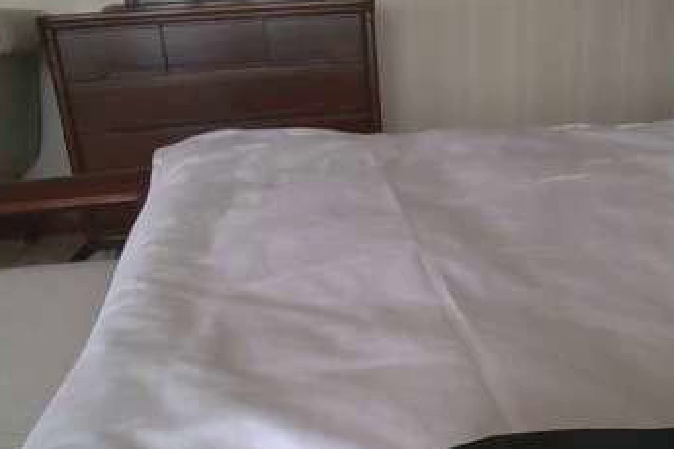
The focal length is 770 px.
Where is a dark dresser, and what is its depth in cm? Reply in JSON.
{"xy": [151, 77], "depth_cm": 272.3}
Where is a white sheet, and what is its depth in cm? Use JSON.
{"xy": [333, 307], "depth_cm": 64.4}
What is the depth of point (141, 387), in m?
0.514
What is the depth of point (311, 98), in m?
2.859
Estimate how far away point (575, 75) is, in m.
3.491
